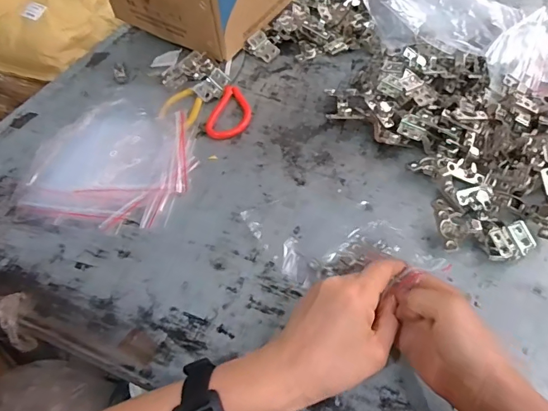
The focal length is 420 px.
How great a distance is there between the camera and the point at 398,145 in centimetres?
55.5

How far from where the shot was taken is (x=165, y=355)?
0.41 metres

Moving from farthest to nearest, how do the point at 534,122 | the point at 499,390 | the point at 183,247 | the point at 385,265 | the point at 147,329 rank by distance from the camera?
the point at 534,122 > the point at 183,247 > the point at 147,329 > the point at 385,265 > the point at 499,390

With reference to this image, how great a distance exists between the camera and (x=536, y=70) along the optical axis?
22.59 inches

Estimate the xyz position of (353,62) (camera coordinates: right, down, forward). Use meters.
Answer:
(0.132, -0.238, 0.680)

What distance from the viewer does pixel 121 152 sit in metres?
0.56

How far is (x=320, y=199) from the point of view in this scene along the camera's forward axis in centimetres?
51.1

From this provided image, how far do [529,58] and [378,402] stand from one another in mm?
508

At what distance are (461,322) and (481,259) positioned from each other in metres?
0.16

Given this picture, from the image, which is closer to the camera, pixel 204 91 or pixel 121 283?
pixel 121 283

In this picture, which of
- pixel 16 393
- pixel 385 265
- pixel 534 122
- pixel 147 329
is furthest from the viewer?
pixel 16 393

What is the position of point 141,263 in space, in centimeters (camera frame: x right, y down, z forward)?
(-14.3, 6.1, 46.9)

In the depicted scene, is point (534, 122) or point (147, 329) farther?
point (534, 122)

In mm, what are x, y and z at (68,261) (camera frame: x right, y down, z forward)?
(-223, 59, 474)

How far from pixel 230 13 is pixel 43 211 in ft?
1.24

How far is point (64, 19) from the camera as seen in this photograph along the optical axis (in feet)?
3.91

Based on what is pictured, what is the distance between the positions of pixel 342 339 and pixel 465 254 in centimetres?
20.0

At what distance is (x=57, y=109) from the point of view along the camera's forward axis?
0.64 meters

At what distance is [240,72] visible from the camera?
2.221 ft

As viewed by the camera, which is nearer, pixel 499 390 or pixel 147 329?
pixel 499 390

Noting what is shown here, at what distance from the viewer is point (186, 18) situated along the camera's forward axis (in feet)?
2.10

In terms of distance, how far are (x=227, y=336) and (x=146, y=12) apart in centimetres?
56.4

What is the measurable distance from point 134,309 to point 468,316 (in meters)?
0.30
